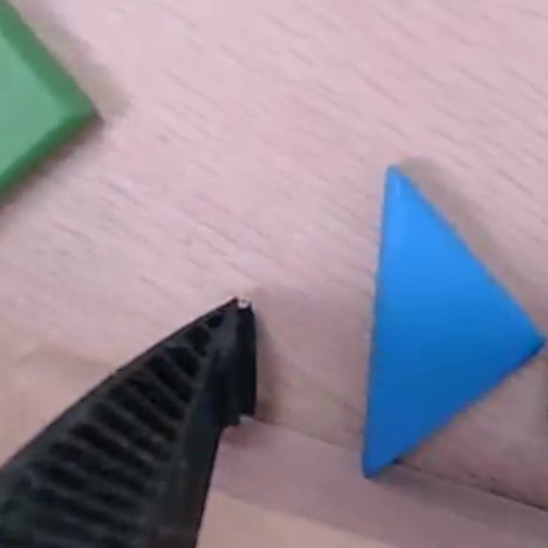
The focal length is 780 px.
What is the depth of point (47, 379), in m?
0.124
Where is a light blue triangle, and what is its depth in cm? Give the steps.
Location: (452, 333)
Edges: (375, 320), (541, 335)
Span in the image = √((541 - 375)² + (335 - 320)²) = 167 px
Real span ≈ 2.5 cm
Depth = focal length × real span / span in the image = 780 × 2.5 / 167 = 11.7 cm
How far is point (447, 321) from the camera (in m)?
0.116
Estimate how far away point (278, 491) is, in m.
0.127
